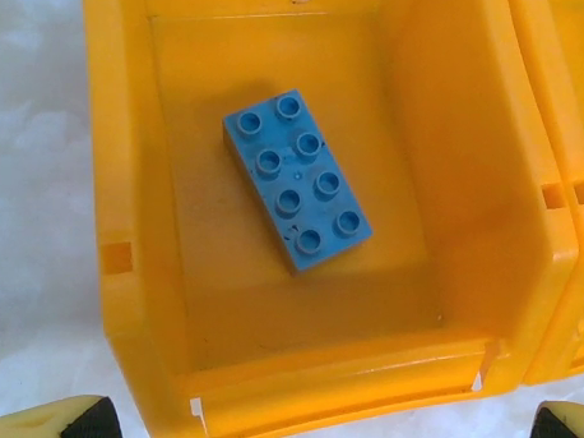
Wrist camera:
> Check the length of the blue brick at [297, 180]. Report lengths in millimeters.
About 64 millimeters
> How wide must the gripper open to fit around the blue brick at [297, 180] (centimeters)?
About 3.2 centimeters
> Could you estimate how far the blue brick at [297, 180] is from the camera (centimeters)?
About 18.5 centimeters
